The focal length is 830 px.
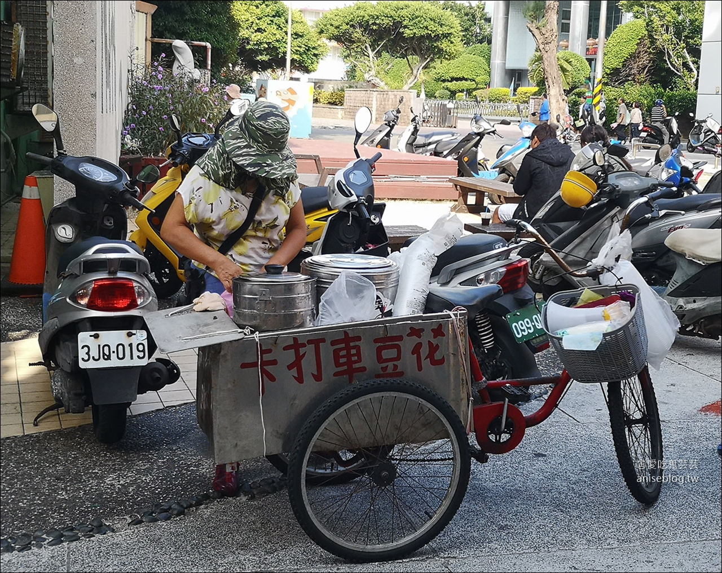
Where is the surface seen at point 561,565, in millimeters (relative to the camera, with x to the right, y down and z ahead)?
(738, 1027, 3068)

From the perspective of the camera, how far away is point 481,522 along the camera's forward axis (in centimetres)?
339

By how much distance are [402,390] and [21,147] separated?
324 inches

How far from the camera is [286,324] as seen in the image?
2.86 metres

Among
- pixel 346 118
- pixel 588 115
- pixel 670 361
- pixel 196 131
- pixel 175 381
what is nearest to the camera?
pixel 175 381

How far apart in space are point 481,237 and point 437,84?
181ft

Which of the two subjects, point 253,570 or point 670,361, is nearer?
point 253,570

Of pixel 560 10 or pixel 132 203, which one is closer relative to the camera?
pixel 132 203

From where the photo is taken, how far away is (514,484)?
3.77 meters

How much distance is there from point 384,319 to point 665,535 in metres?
1.46

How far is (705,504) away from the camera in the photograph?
3.58m

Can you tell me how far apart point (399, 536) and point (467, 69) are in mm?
55652

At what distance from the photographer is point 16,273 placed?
5.95m

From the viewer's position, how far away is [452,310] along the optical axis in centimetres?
324

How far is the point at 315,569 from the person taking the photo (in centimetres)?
295

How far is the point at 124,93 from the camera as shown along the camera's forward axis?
1059 cm

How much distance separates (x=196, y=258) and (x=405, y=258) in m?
0.88

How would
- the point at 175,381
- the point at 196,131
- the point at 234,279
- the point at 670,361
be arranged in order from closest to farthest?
1. the point at 234,279
2. the point at 175,381
3. the point at 670,361
4. the point at 196,131

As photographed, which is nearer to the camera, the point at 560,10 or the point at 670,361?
the point at 670,361

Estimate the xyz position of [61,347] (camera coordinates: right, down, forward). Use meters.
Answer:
(-1.28, 0.26, 3.56)

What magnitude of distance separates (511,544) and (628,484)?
1.93 feet

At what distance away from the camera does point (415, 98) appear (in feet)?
121

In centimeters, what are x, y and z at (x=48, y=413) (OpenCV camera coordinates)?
(-153, 62, 408)
